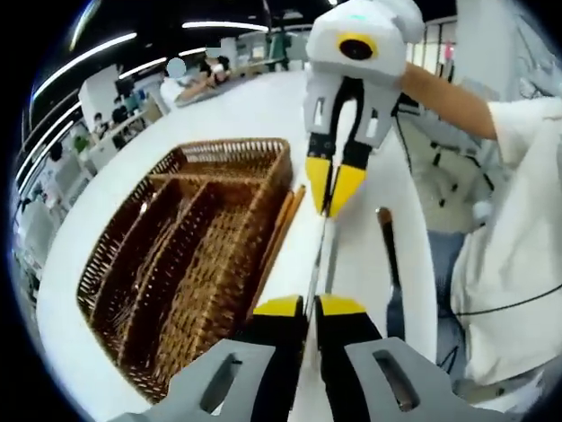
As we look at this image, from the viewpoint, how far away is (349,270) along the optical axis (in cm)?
17.5

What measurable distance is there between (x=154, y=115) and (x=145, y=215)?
337.3cm

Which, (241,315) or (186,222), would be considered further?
(186,222)

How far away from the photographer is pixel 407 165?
10.76 inches

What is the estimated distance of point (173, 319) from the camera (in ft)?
0.513

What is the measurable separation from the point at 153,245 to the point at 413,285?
0.328m

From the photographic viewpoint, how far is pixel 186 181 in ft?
0.824

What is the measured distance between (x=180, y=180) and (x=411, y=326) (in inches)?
13.28

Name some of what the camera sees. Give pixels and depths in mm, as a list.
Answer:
- brown wicker three-slot basket [187, 253]: 202 mm

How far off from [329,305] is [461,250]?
1.529ft

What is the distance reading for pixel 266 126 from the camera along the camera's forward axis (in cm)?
44.1

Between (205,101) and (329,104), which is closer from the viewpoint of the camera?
(329,104)

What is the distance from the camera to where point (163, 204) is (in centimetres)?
24.9

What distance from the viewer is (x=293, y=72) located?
1.281m

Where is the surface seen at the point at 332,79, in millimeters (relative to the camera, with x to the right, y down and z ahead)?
(41, -113, 129)

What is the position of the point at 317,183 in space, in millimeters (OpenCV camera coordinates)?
(30, -22, 153)

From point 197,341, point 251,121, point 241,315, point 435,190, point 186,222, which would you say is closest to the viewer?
point 197,341

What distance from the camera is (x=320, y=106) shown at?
141mm
